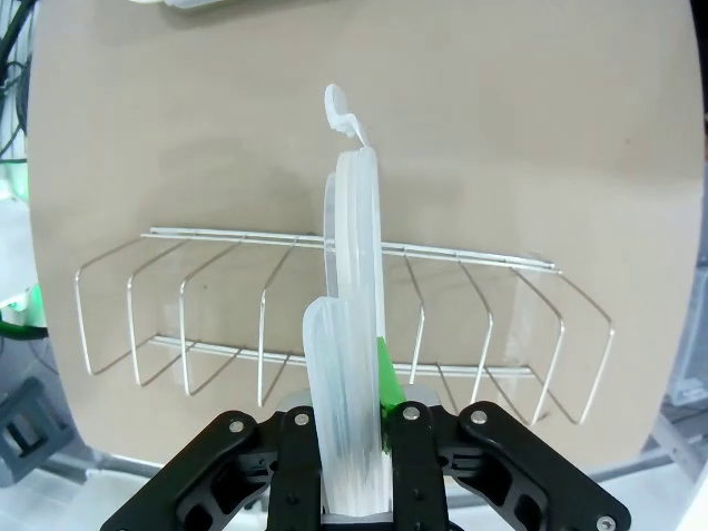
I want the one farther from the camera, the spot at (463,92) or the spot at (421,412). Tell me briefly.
Farther: the spot at (463,92)
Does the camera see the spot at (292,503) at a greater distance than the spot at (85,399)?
No
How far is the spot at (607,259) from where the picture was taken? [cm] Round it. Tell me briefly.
27 cm.
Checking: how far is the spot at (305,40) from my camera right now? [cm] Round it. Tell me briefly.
25 cm, roughly.
